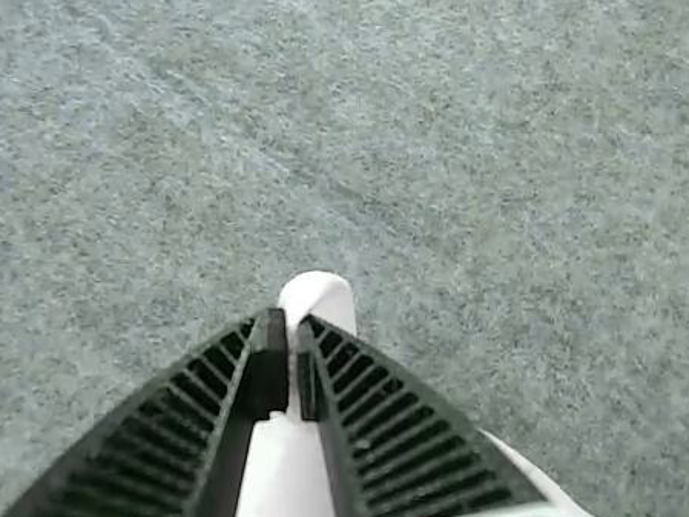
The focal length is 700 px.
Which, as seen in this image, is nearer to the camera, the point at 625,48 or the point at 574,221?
the point at 574,221

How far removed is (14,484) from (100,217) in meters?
0.076

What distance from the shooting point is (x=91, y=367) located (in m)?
0.192

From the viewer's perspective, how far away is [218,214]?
213 millimetres

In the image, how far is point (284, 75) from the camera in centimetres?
23.3

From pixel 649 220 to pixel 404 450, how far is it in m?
0.167

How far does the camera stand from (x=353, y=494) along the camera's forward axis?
87mm

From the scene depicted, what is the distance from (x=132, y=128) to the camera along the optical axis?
22.0 cm

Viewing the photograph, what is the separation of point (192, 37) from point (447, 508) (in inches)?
7.67

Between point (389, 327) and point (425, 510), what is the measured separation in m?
0.123

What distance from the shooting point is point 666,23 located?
26.1 cm

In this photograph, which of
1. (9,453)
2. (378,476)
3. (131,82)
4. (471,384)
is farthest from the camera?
(131,82)

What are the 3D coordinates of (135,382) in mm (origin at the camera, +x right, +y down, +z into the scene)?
(-57, 34, 192)

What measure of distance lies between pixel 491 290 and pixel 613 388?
0.044 metres

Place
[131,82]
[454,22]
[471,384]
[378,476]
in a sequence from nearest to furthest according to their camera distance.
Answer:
[378,476] < [471,384] < [131,82] < [454,22]

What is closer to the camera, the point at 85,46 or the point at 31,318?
the point at 31,318

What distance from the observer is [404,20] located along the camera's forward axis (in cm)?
24.8

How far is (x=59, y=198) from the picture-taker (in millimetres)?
208

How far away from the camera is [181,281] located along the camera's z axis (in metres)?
0.204

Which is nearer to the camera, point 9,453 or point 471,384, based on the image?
point 9,453

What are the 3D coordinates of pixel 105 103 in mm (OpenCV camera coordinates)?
(-77, -50, 222)

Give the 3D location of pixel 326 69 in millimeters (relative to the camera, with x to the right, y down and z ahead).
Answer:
(-6, -65, 236)
